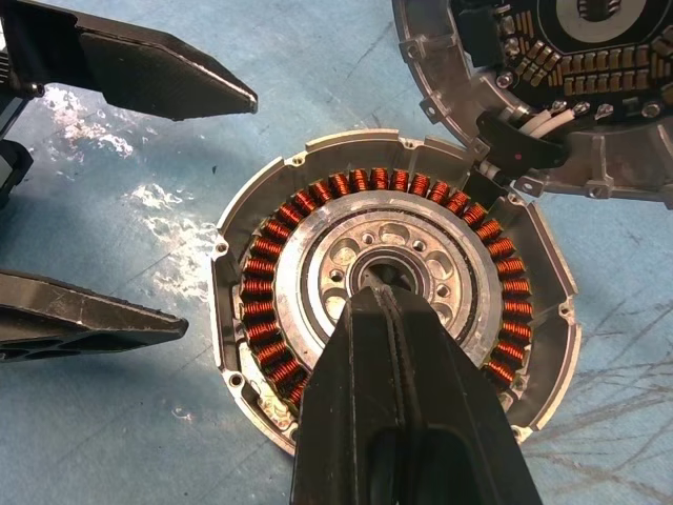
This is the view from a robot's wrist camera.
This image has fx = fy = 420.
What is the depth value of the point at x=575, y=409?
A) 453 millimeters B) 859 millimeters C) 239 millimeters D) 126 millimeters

D

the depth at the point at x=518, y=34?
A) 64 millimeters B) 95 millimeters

B

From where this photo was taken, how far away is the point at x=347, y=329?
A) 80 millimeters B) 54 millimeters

A

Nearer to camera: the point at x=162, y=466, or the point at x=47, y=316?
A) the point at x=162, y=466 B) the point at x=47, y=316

B

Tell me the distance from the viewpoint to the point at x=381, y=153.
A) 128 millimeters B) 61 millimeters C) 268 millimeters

A

